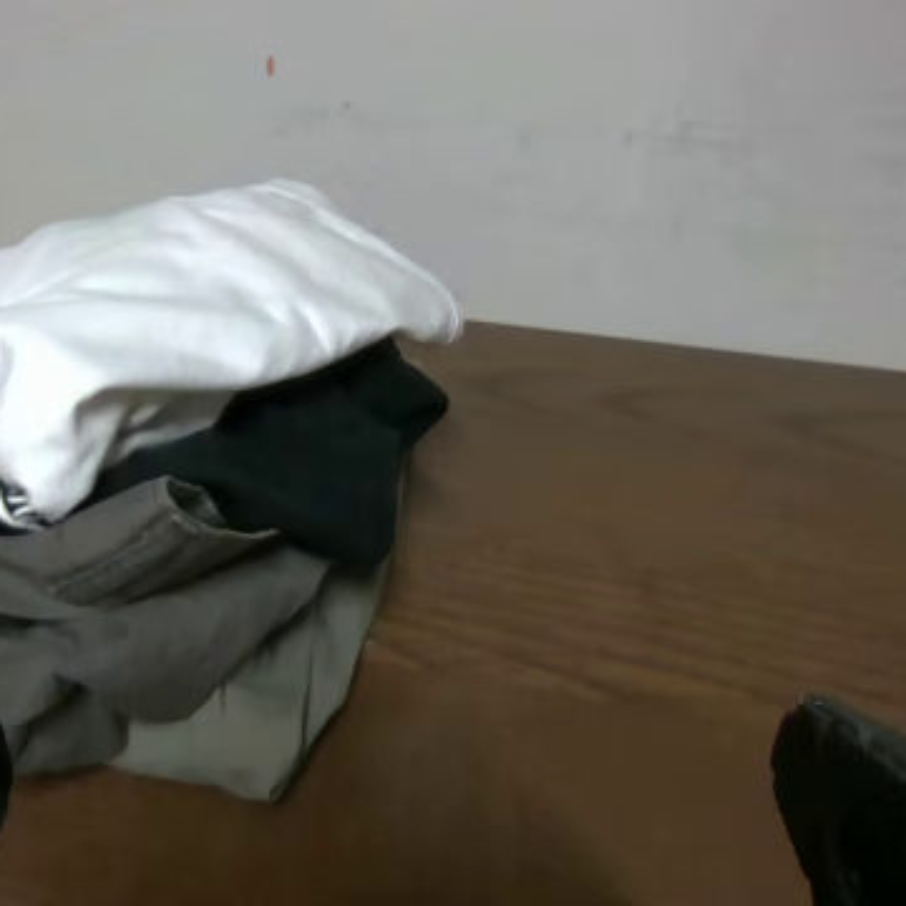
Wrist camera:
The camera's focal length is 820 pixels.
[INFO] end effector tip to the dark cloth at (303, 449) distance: 8.1 inches.
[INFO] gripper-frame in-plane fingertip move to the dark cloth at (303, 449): 1.3 inches to the left; 2.2 inches down.
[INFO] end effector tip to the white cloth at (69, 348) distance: 7.9 inches.
